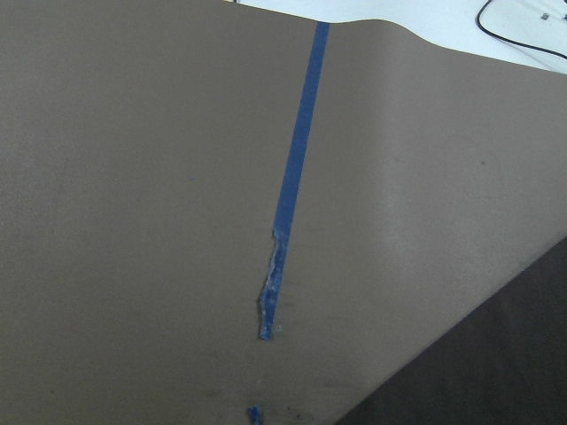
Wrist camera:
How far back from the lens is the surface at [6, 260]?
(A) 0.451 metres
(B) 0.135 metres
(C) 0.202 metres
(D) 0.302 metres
C
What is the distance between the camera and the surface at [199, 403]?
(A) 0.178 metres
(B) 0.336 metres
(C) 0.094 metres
A
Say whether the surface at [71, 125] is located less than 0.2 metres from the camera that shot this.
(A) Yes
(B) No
B
